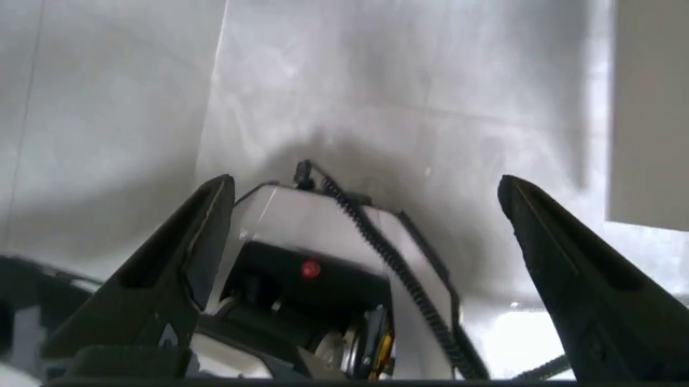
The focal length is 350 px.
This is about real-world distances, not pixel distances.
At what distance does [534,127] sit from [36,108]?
3.006 ft

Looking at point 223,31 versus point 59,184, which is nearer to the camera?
point 59,184

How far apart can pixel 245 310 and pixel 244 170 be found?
40.7 cm

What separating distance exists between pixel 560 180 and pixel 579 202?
0.054 meters

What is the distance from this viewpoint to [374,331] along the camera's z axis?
0.626 meters

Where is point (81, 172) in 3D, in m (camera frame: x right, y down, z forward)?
(-0.509, -0.039, 0.689)

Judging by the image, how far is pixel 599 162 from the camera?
2.181 ft

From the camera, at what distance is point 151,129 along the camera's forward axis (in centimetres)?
81.0

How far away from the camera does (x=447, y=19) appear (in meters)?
0.730

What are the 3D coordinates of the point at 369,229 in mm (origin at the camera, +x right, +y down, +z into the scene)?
(56, 71, 678)

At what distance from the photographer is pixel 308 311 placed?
0.656 m

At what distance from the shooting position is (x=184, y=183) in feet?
3.063

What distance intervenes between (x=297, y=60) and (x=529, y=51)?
0.529 meters

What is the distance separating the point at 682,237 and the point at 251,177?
88.5cm

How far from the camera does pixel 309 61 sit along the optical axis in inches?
34.99

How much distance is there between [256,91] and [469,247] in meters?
0.652

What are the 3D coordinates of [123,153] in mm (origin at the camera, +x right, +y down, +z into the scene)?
(-470, -85, 759)

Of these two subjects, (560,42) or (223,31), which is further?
(223,31)

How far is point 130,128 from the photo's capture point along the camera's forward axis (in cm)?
76.2

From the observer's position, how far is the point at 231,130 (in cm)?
93.8

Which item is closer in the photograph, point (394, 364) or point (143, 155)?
point (394, 364)
